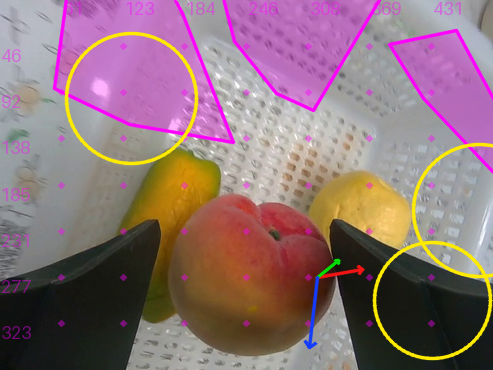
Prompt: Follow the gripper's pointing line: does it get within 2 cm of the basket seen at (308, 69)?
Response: no

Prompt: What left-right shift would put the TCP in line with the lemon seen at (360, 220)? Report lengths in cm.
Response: 8.2 cm to the right or so.

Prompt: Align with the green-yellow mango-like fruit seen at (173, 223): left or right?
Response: It's left for the green-yellow mango-like fruit seen at (173, 223).

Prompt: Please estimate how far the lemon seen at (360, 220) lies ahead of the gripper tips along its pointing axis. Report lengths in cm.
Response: 3.9 cm along the approach axis.

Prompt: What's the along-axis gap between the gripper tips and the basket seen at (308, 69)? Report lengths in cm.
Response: The basket seen at (308, 69) is 14.6 cm ahead.

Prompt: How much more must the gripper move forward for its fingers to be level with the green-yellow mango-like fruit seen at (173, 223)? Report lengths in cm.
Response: Something like 2.1 cm.

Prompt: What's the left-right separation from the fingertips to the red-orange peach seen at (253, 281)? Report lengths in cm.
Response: Should be 0.4 cm to the right.

